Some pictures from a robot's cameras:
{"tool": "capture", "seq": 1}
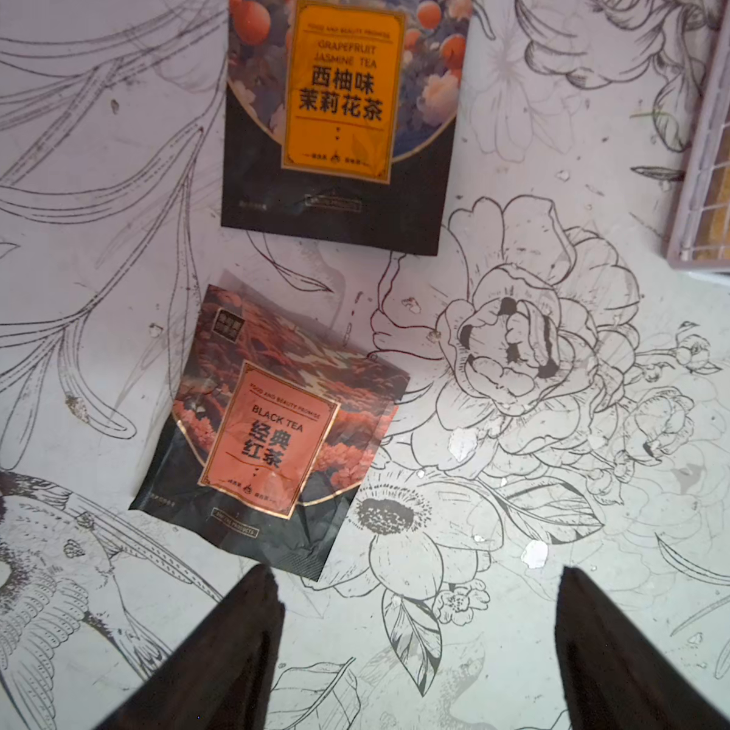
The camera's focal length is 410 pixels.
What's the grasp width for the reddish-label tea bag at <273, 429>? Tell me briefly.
The reddish-label tea bag at <273, 429>: about 7.4 cm.
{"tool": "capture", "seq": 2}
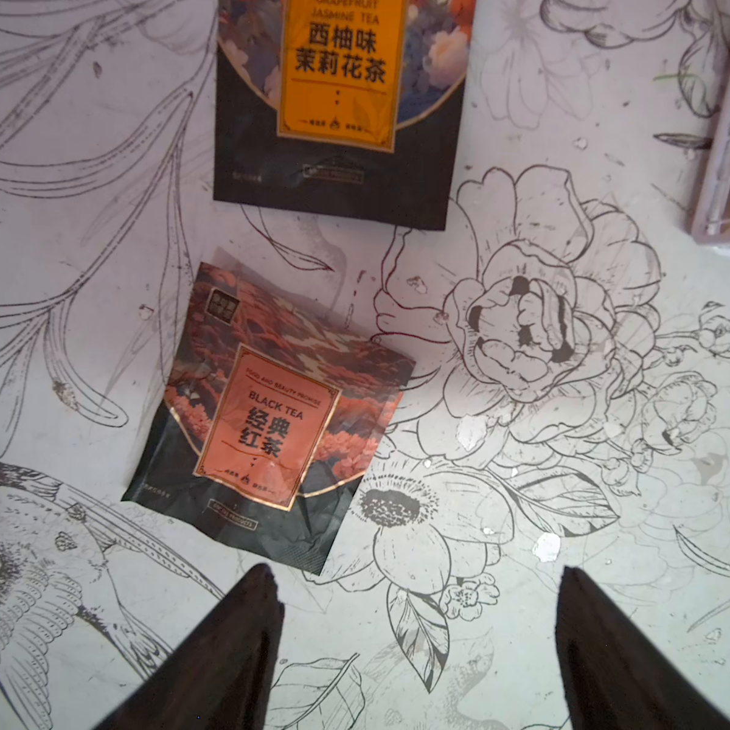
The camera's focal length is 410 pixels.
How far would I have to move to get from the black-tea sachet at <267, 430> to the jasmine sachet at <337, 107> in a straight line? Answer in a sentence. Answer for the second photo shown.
The distance is about 10.3 cm.
